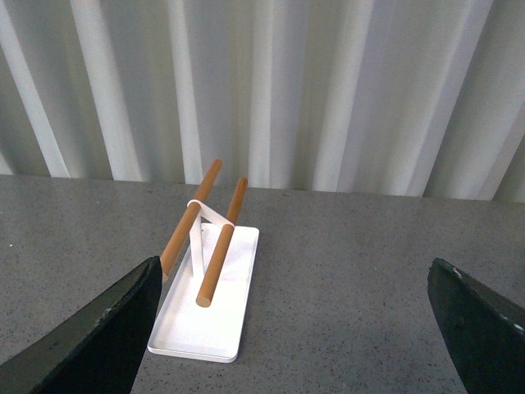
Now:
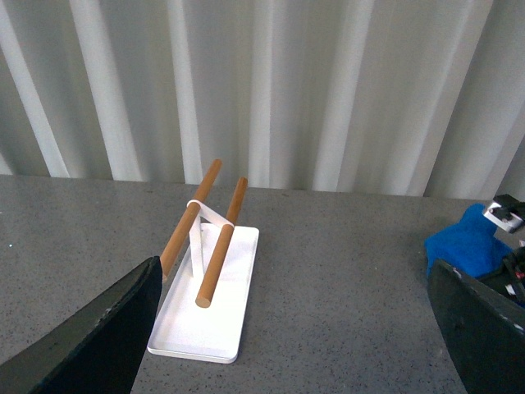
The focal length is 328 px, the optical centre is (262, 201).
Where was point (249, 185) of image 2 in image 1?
[249, 185]
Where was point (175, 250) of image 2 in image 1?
[175, 250]
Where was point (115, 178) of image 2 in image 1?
[115, 178]
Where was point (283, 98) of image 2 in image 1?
[283, 98]
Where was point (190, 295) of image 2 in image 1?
[190, 294]
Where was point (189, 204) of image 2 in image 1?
[189, 204]
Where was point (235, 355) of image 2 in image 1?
[235, 355]
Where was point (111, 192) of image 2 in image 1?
[111, 192]
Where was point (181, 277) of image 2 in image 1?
[182, 277]
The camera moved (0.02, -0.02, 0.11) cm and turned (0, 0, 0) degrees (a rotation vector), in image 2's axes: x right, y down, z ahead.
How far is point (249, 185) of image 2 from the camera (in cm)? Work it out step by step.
In image 1: (249, 185)
Lens distortion: small
With the camera's turn undone = (249, 185) rotated by (0, 0, 0) degrees = (249, 185)
Disparity in x = 249 - 249 = 0 px, too small to triangulate
Depth by eye ≈ 72.8 cm
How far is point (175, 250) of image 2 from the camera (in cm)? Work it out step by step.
In image 1: (175, 250)
Lens distortion: small
With the camera's turn undone = (175, 250) rotated by (0, 0, 0) degrees = (175, 250)
Disparity in x = 175 - 175 = 0 px, too small to triangulate
Depth by eye ≈ 31.4 cm
